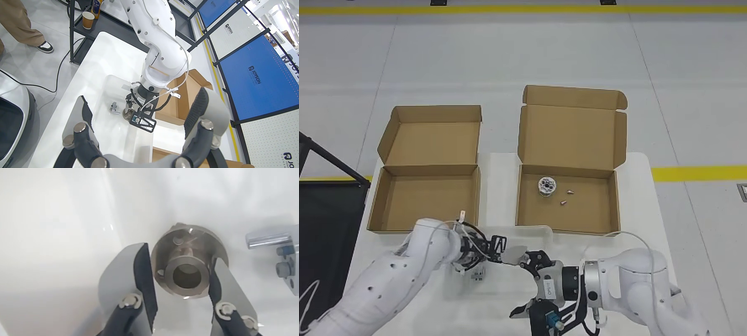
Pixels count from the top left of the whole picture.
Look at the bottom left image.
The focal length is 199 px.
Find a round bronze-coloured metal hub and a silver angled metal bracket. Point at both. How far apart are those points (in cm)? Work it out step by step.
Round bronze-coloured metal hub: pixel (188, 262), depth ≈ 12.0 cm
Silver angled metal bracket: pixel (292, 262), depth ≈ 11.1 cm
Difference in the image plane ≈ 5.9 cm
Depth difference = 12.0 - 11.1 = 0.9 cm
Distance = √(difference in the image plane² + depth difference²) = √(5.9² + 0.9²) = 6.0 cm
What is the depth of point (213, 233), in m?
0.128
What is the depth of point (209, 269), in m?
0.121
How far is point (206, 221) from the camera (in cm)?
12.7
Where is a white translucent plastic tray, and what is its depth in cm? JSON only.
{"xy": [30, 208], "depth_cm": 8.1}
